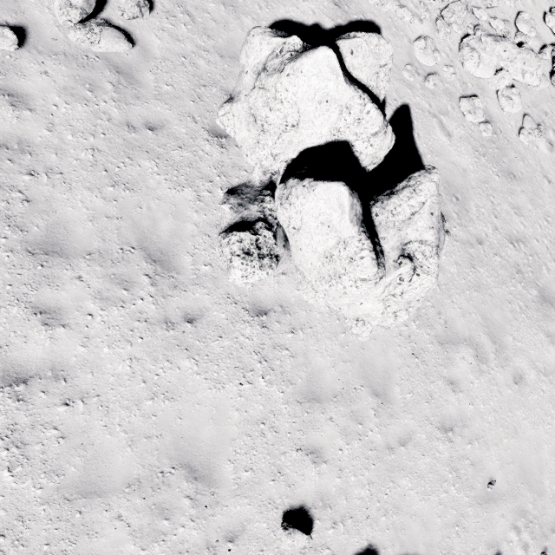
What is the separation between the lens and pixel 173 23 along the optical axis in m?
6.50

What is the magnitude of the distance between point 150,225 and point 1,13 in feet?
16.2

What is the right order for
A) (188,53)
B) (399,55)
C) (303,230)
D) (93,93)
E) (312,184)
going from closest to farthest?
1. (312,184)
2. (303,230)
3. (93,93)
4. (188,53)
5. (399,55)

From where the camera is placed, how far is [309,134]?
583 cm

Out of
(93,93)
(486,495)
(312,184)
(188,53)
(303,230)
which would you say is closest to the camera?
(312,184)

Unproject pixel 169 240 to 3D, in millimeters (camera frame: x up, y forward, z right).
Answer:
(750, 5645, -2196)

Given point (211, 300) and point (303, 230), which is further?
point (211, 300)

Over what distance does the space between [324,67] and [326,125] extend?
1.04 metres

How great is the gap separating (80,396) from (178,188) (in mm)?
4273

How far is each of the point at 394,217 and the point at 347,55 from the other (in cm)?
320

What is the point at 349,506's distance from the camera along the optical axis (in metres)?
6.07

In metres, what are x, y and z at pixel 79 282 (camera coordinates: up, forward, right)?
(-0.09, 5.03, -3.59)

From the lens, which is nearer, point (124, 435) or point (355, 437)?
point (124, 435)

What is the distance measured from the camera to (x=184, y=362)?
5.34 metres

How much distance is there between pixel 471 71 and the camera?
9.17m

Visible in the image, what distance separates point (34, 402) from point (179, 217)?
13.2ft

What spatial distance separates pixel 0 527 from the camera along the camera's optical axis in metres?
4.20

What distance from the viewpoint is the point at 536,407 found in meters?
8.19

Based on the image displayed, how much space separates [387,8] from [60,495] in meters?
14.3

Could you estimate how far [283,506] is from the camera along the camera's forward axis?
222 inches

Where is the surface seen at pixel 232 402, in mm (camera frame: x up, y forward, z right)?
(-2507, 5551, -893)

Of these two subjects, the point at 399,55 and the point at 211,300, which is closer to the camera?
the point at 211,300

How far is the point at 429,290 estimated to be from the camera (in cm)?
575
